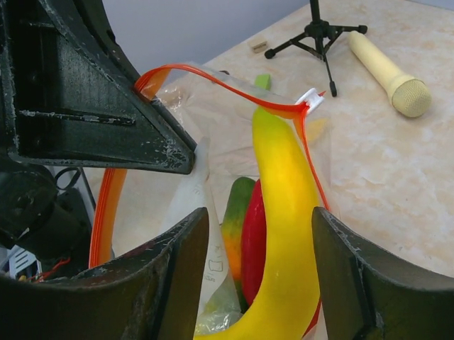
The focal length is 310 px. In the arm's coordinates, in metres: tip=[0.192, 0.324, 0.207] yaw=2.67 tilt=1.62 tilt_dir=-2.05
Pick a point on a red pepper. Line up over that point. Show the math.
Red pepper: at (255, 222)
Spot straight below the gripper: (271, 239)
Gap right in the image ≈ -0.034 m
Gap up in the image ≈ 0.073 m
Image right, in the arm's axes = (cos(yaw), sin(yaw)) = (cos(2.67), sin(2.67)) = (-0.891, 0.454)
Image up, in the arm's axes = (-sin(yaw), cos(yaw)) = (-0.454, -0.891)
Move = gap right × image right + gap up × image up = -0.034 × (-0.891, 0.454) + 0.073 × (-0.454, -0.891) = (-0.003, -0.080) m
Goal = tip + move = (0.192, 0.324) + (-0.003, -0.080) = (0.189, 0.244) m
Length of the move = √((-0.003)² + (-0.080)²) = 0.080 m
Already lined up (within 0.02 m)? 0.080 ≥ 0.02, so no
